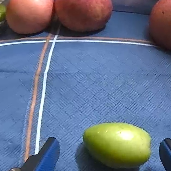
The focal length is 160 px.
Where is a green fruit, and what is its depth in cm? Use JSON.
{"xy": [117, 145], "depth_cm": 10.7}
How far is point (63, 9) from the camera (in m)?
0.174
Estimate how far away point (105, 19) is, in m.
0.192
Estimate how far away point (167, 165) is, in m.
0.096
